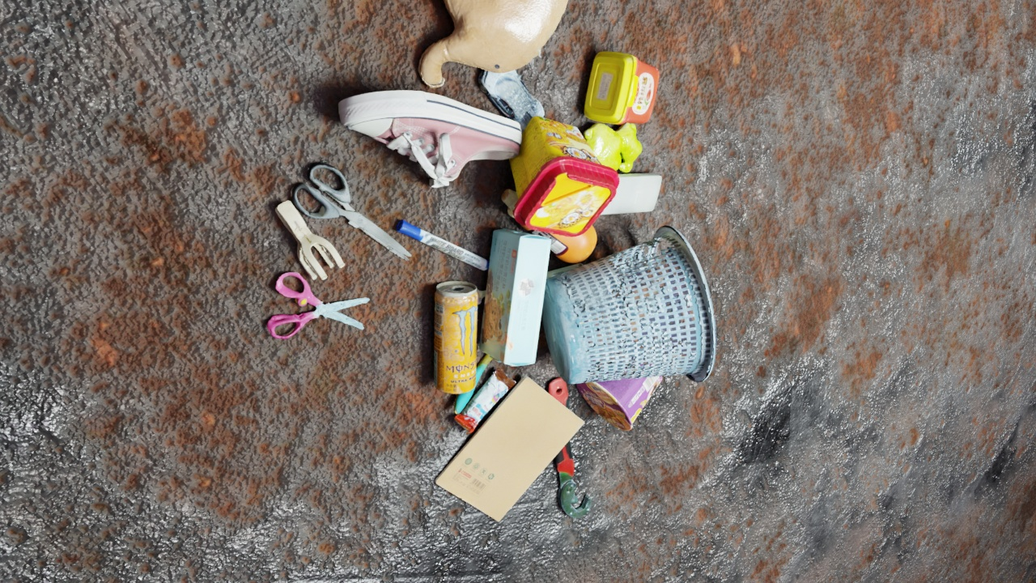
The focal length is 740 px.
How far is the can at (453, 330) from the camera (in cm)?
100.4
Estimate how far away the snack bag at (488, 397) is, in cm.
107.8
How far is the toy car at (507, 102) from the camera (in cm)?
95.3
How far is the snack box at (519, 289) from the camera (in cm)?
99.4
